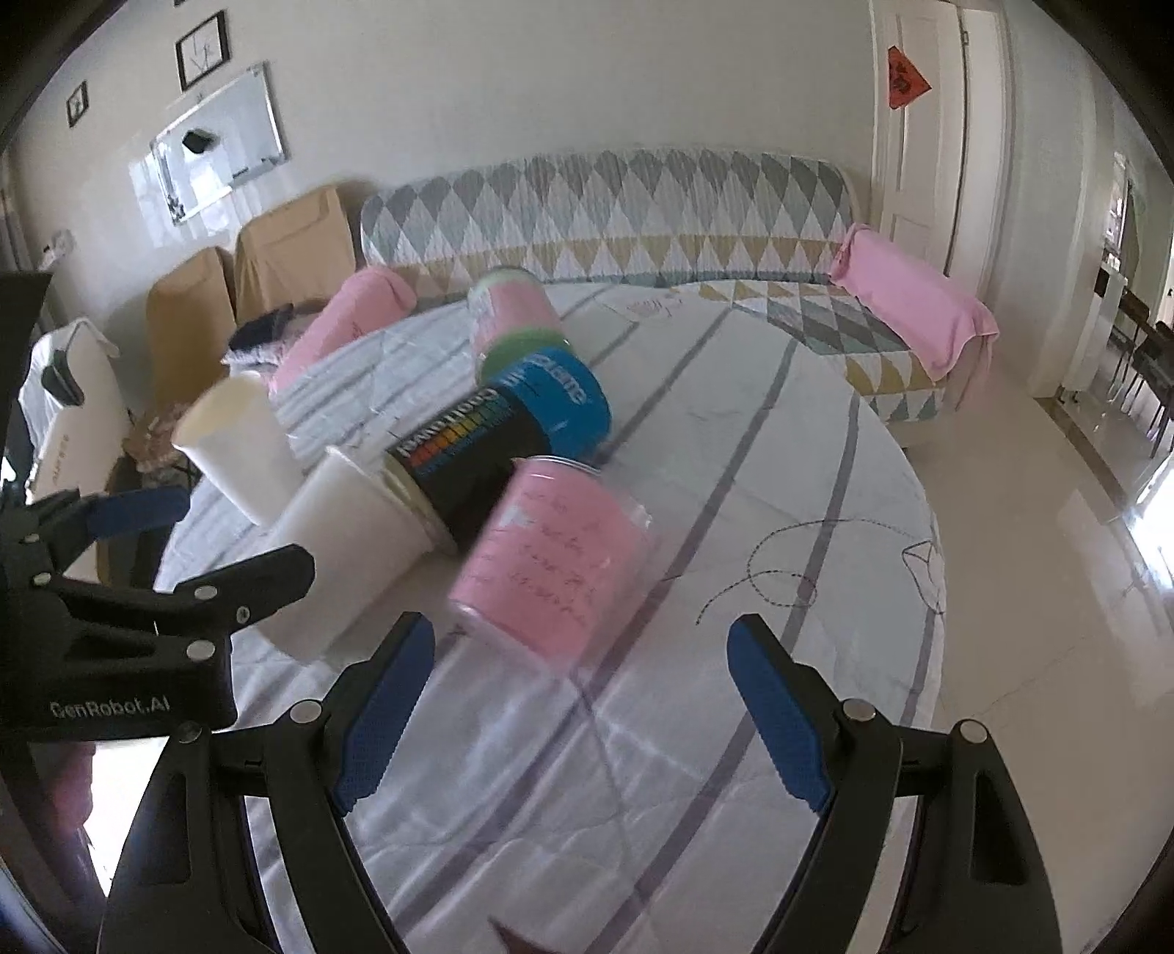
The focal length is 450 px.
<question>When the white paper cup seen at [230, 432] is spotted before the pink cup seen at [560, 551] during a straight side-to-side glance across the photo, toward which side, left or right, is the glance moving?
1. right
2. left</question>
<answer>1.</answer>
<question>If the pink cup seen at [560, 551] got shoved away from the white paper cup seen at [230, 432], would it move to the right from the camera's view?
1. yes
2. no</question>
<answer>1.</answer>
